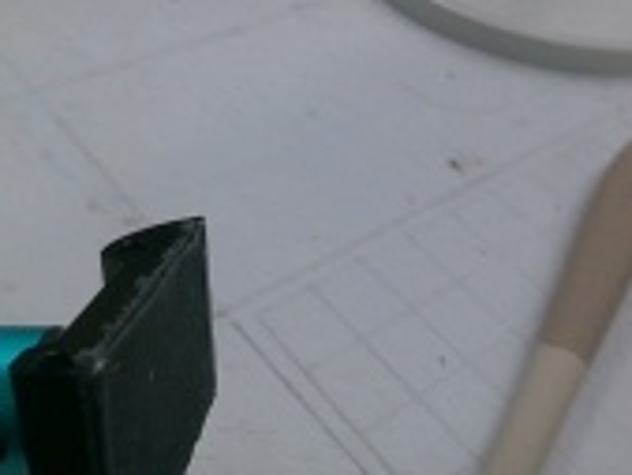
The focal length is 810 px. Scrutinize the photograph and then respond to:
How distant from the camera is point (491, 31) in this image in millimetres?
340

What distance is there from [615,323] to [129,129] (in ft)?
0.58

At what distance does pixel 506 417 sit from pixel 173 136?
0.15 meters

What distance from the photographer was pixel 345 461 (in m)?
0.20

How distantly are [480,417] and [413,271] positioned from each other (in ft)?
0.18

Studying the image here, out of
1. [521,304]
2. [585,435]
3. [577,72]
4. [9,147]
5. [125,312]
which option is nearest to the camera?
[125,312]

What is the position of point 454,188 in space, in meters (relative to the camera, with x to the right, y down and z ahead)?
(0.049, -0.017, 0.280)

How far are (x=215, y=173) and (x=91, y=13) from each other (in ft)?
0.38

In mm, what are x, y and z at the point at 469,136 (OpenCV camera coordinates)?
(58, -38, 302)

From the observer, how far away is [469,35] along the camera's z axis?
34.6 centimetres

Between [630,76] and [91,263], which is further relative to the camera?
[630,76]

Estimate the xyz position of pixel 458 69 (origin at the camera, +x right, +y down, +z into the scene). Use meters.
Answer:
(0.060, -0.070, 0.335)

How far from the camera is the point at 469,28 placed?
1.130 feet

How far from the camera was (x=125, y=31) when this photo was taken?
1.106 feet

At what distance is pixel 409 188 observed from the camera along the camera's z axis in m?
0.28

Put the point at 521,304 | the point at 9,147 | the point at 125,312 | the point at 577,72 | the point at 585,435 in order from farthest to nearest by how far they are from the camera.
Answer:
1. the point at 577,72
2. the point at 9,147
3. the point at 521,304
4. the point at 585,435
5. the point at 125,312

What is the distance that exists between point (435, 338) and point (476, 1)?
0.18m

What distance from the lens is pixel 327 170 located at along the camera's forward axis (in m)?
0.28

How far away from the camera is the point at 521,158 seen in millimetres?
294

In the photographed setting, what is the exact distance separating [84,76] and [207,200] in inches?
3.29

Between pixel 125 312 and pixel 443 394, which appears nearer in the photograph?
pixel 125 312

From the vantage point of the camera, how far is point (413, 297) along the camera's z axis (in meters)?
0.24
